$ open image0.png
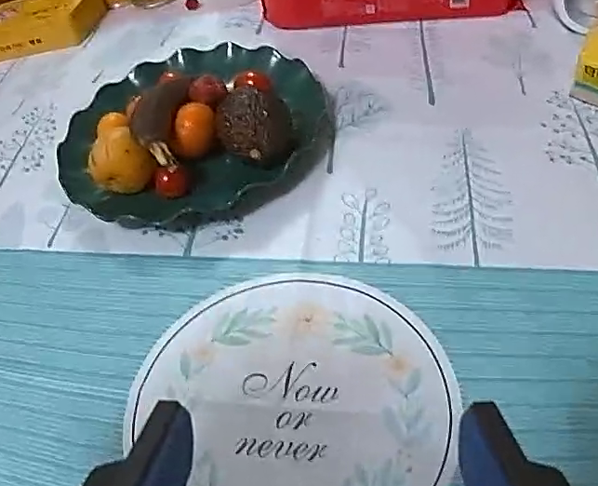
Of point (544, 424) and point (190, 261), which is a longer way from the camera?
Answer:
Point (190, 261).
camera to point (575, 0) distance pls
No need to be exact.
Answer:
52 centimetres.
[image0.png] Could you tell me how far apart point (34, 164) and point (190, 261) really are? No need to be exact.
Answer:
23 centimetres.
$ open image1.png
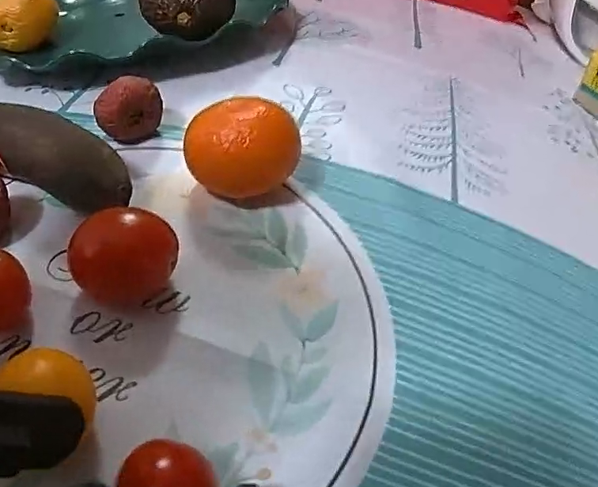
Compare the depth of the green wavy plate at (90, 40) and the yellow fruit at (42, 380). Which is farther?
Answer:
The green wavy plate.
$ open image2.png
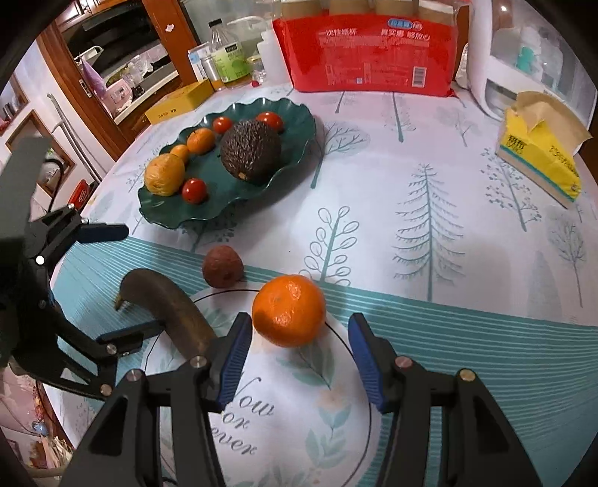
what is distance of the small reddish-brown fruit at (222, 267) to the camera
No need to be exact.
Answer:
16 centimetres.
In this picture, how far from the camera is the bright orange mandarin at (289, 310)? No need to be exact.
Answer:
12 centimetres.
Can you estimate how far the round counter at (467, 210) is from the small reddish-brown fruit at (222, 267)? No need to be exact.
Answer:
21 centimetres.
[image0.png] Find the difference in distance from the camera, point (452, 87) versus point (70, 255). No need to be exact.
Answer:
8 centimetres.
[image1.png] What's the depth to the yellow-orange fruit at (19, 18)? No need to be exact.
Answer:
26 centimetres.
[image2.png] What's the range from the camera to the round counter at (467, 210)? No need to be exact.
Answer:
16 centimetres.
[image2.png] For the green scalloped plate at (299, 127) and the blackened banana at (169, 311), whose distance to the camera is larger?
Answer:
The green scalloped plate.
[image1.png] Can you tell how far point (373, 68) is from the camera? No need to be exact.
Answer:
30 centimetres.
